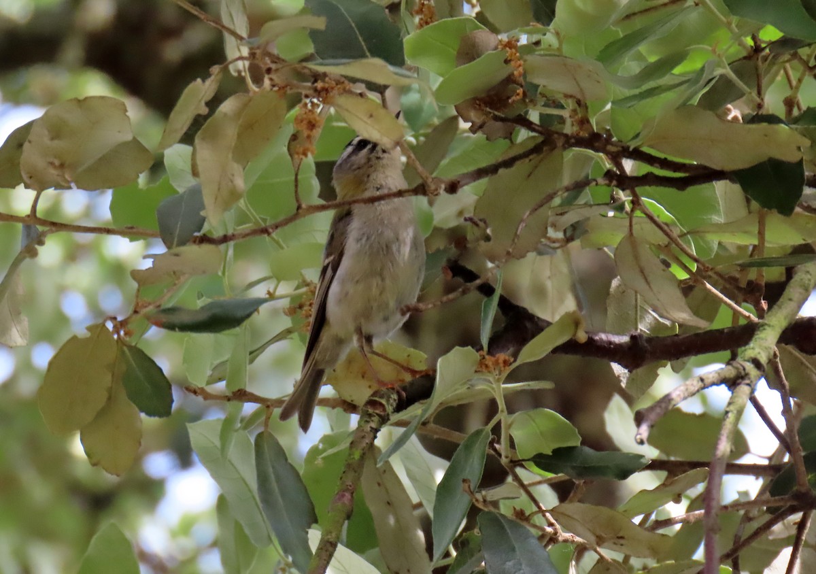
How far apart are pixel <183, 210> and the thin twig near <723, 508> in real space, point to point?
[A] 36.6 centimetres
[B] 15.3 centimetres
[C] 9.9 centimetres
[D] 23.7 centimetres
B
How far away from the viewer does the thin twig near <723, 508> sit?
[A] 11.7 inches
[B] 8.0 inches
A
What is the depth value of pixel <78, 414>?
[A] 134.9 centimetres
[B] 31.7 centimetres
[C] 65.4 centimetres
B
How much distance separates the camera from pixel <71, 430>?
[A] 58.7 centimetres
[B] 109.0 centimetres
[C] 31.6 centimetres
C
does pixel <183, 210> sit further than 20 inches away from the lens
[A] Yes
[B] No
B
